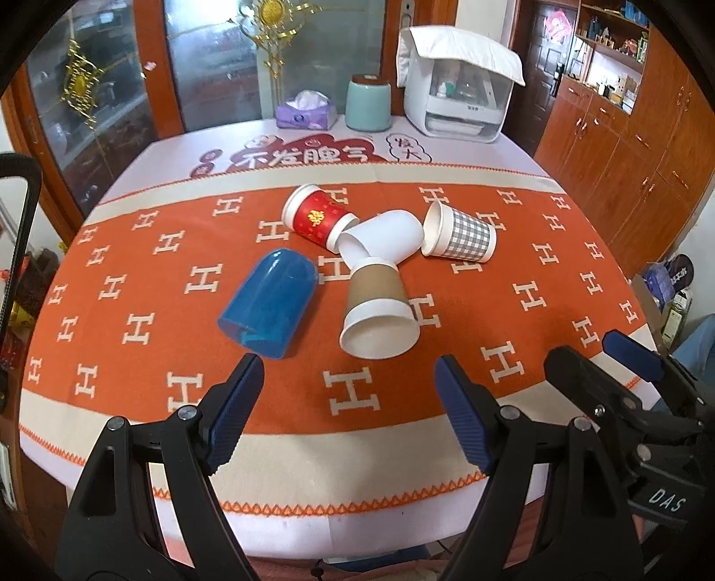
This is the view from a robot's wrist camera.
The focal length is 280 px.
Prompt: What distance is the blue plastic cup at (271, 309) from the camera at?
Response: That's 9.5 inches.

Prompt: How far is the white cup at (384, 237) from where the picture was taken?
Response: Looks like 12.0 inches.

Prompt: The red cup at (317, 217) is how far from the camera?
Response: It's 12.6 inches away.

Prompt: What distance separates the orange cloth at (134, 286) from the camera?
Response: About 12.2 inches from the camera.

